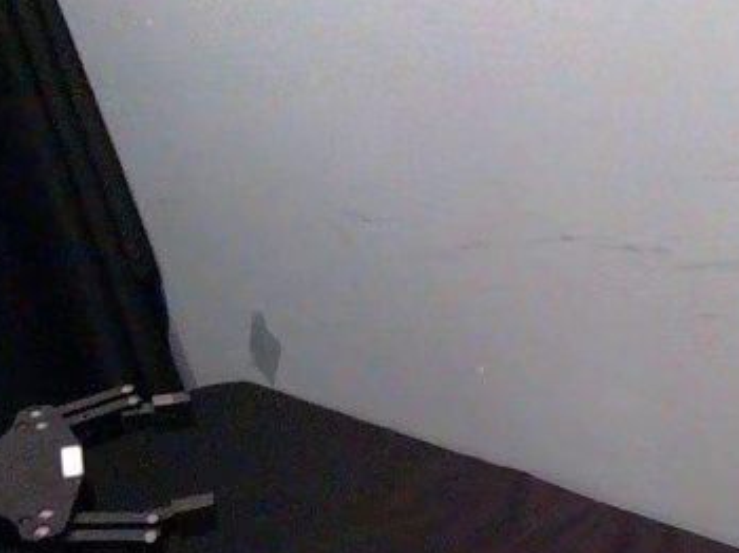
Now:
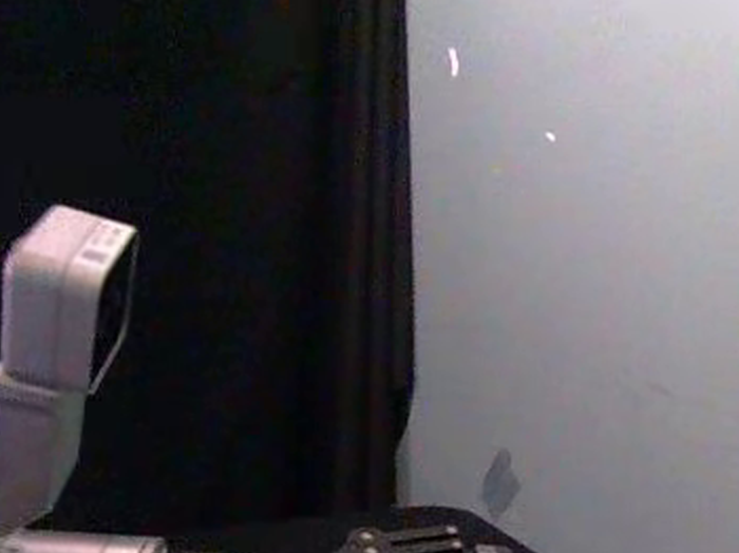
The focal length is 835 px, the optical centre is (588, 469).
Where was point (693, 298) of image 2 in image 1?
[357, 117]
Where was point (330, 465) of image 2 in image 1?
[97, 370]
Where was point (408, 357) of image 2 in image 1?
[141, 242]
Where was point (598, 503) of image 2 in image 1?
[345, 340]
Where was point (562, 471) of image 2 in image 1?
[308, 318]
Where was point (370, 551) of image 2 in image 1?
[40, 427]
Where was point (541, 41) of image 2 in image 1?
out of view
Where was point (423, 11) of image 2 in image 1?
out of view
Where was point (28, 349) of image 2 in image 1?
out of view
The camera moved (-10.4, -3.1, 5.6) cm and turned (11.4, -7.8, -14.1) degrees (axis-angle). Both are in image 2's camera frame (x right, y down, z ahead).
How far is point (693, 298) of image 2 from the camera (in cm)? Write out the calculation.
Match in image 1: (357, 117)
Lens distortion: small
With the camera's turn undone = (357, 117) rotated by (-11.4, 7.8, 14.1) degrees = (550, 276)
Disparity in x = 550 − 693 = -143 px
Pixels from centre = 550 − 588 = -38 px
Depth = (focal length × move right − pixels from centre × move ahead) / disparity = (835 × (-10.4) − (-38) × 5.6) / (-143) = (-8684 − (-212.8)) / (-143) = -8471.2 / (-143) = 59.2 cm
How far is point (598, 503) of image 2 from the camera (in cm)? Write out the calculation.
Match in image 1: (345, 340)
Lens distortion: small
With the camera's turn undone = (345, 340) rotated by (-11.4, 7.8, 14.1) degrees = (483, 468)
Disparity in x = 483 − 598 = -115 px
Pixels from centre = 483 − 588 = -105 px
Depth = (focal length × move right − pixels from centre × move ahead) / disparity = (835 × (-10.4) − (-105) × 5.6) / (-115) = (-8684 − (-588)) / (-115) = -8096 / (-115) = 70.4 cm
